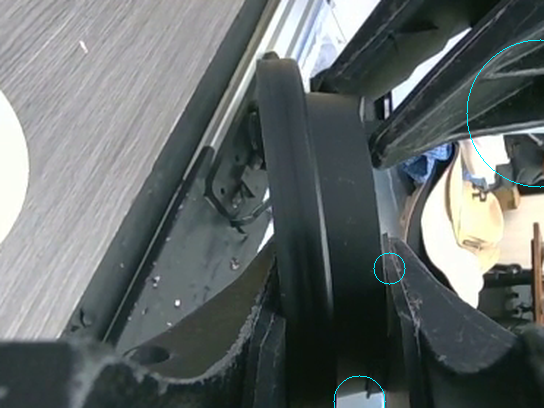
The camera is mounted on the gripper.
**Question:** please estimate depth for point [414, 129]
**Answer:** 5.6 in

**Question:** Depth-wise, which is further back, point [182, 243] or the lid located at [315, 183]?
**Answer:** point [182, 243]

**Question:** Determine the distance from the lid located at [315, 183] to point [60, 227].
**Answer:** 12.0 in

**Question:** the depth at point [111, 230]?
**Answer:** 16.1 in

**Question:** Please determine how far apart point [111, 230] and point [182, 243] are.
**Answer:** 2.9 in

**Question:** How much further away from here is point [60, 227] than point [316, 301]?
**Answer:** 10.8 in

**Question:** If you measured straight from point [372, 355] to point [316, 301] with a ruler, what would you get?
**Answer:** 0.7 in

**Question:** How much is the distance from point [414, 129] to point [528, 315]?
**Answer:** 140.5 in

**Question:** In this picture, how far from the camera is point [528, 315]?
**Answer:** 130.1 in

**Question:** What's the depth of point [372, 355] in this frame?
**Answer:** 4.3 in

